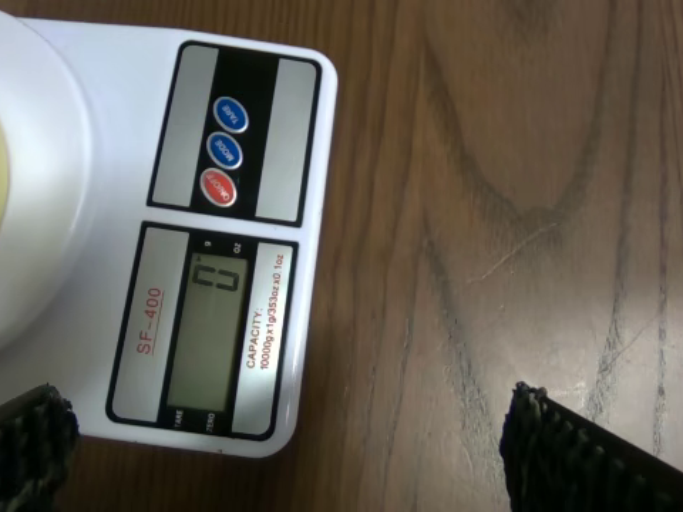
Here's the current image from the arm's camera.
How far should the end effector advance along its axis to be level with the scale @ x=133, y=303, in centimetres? about 6.4 centimetres
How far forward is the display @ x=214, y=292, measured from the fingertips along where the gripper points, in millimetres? about 67 millimetres
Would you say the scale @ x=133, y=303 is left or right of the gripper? left
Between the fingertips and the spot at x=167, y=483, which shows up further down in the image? the spot at x=167, y=483
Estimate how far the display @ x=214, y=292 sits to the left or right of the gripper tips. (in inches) 1.0 inches to the left
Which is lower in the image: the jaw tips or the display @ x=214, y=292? the jaw tips
